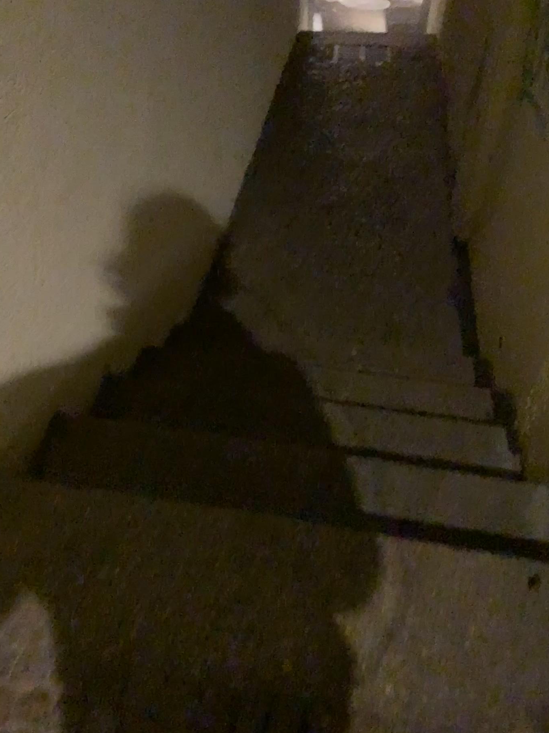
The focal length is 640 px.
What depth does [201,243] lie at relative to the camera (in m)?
3.23

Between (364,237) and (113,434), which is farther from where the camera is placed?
(364,237)

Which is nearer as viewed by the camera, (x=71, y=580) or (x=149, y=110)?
(x=71, y=580)

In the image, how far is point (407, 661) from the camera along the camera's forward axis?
1.16 metres

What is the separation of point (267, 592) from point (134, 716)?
0.32 m

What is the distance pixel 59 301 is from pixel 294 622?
105cm

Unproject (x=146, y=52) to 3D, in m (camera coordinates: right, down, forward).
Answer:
(-0.44, -1.09, 2.22)

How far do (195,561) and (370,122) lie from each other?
4.25 meters

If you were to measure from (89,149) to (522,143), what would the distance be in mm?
1626

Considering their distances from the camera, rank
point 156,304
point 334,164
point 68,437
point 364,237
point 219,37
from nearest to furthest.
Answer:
1. point 68,437
2. point 156,304
3. point 219,37
4. point 364,237
5. point 334,164

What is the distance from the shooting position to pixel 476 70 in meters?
3.26

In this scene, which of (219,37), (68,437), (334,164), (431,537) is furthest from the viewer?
(334,164)

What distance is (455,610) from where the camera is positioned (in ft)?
4.02

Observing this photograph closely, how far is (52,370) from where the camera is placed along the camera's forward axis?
175cm

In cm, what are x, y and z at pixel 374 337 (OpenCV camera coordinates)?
(46, -13, 297)

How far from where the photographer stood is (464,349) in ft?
9.65

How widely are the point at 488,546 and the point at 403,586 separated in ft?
0.68

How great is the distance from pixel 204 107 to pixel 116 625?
2523 mm

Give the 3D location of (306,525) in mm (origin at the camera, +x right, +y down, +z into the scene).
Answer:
(72, 353, 1427)

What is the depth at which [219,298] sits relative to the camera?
317 cm

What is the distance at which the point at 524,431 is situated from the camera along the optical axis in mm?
2040

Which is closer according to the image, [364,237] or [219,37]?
[219,37]

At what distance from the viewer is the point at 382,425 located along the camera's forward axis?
2.06m
